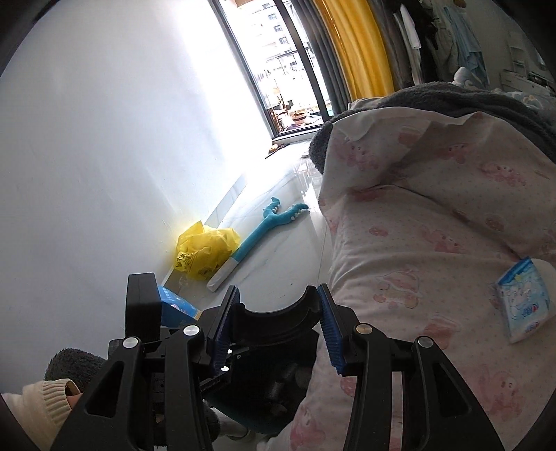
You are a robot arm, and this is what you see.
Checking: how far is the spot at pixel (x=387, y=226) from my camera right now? I'd estimate 0.260 meters.
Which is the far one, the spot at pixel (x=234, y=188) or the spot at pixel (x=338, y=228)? The spot at pixel (x=234, y=188) lies farther out.
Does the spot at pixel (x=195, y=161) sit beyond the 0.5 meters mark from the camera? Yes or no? yes
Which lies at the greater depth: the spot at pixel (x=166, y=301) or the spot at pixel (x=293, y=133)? It would be the spot at pixel (x=293, y=133).
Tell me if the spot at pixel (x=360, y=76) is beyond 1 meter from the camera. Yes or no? yes
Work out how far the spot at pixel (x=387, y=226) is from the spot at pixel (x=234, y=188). Estimated: 1.398 meters.
